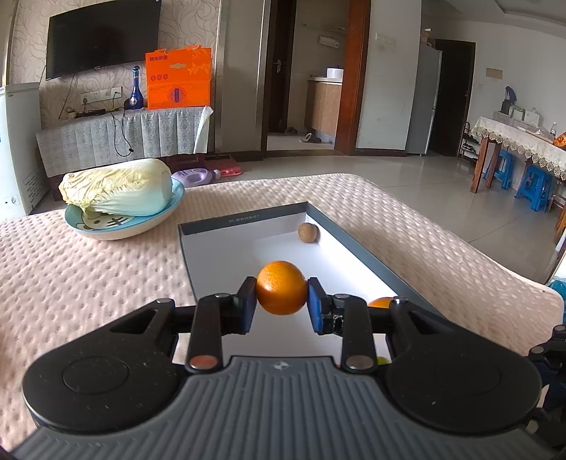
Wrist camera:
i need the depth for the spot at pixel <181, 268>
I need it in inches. 11.3 in
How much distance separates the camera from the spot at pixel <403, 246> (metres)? 0.354 m
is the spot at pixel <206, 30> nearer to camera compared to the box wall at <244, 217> No
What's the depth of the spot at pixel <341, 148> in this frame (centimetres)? 273.3 cm
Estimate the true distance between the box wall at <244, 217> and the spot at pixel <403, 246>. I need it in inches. 8.9 in
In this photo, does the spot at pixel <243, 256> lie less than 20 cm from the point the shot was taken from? No
